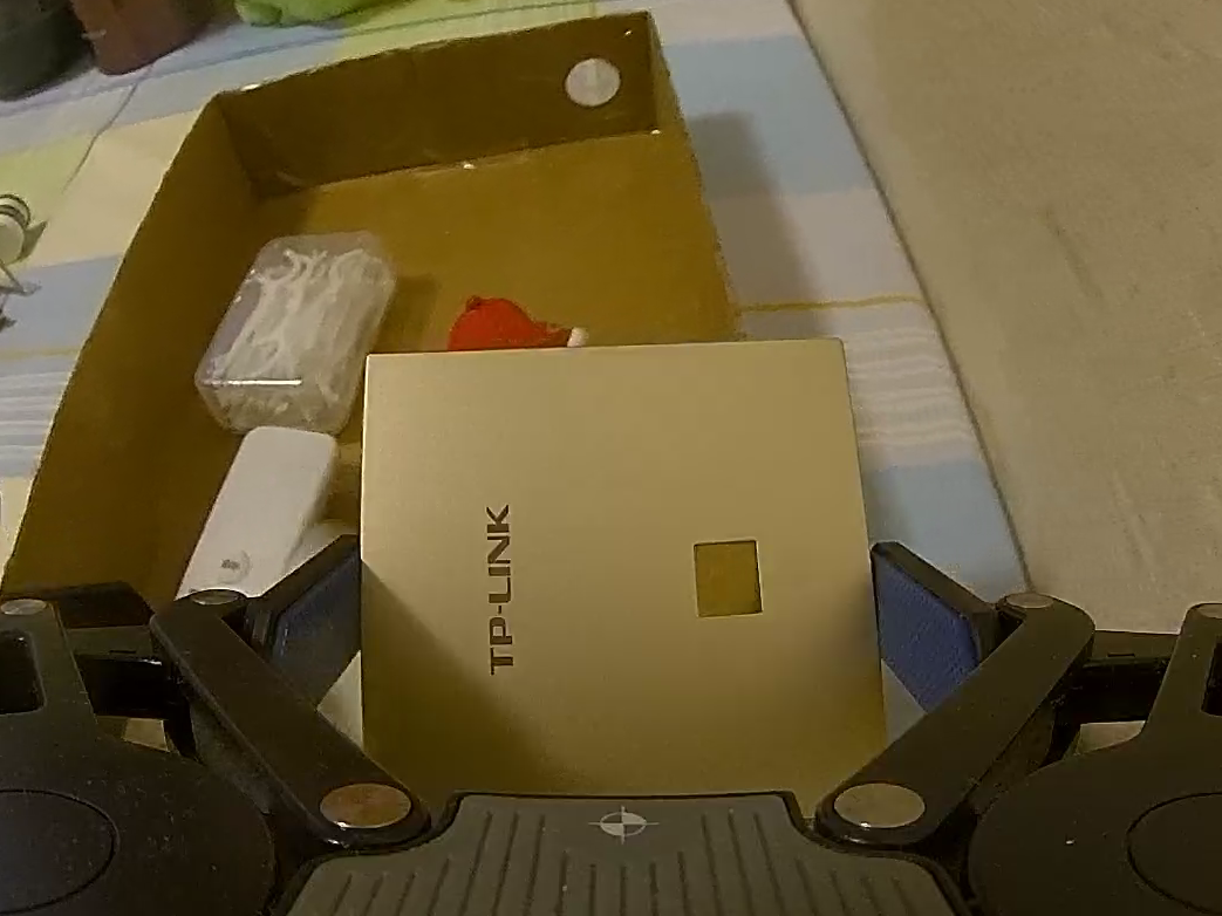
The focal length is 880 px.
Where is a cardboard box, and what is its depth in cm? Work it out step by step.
Location: (620, 549)
Opposite edges: (364, 587), (869, 572)
Span in pixels = √((869 - 364)² + (587 - 572)²) = 505 px
True span ≈ 7.7 cm
Distance = focal length · true span / span in pixels = 880 · 7.7 / 505 = 13.4 cm
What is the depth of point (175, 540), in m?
0.274
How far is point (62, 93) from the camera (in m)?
0.579
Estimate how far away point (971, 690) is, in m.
0.072
